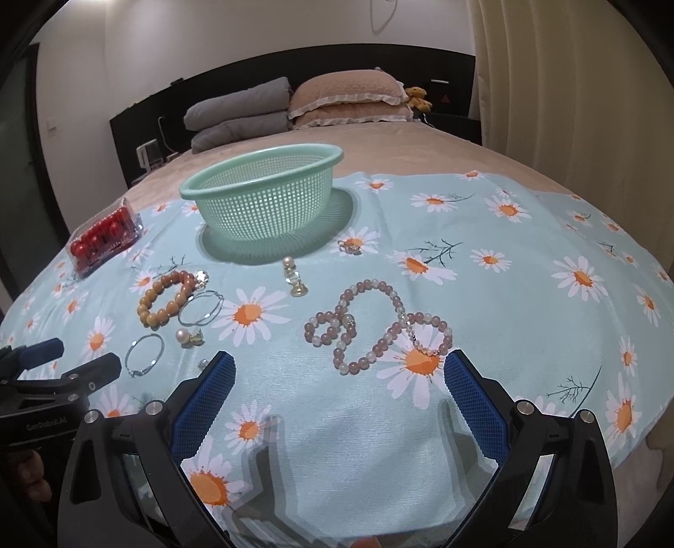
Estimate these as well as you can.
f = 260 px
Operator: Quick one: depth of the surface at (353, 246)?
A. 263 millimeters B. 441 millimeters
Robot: A. 263 millimeters
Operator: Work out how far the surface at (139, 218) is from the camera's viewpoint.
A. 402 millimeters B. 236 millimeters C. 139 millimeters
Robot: A. 402 millimeters
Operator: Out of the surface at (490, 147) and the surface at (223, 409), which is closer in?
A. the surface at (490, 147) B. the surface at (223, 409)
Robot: B. the surface at (223, 409)
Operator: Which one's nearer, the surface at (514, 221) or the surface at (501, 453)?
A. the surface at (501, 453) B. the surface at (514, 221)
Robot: A. the surface at (501, 453)
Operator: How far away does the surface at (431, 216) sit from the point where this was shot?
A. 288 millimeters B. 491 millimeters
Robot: A. 288 millimeters
